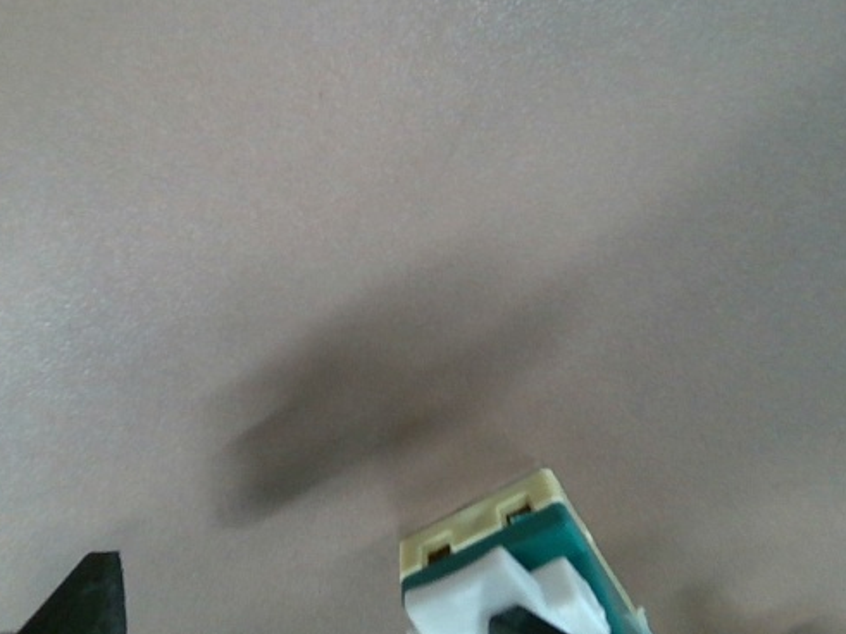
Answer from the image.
How far apart are the fingertips and the lever seen at 472,626? I need it in cm. A rough figure will do.
Answer: 4
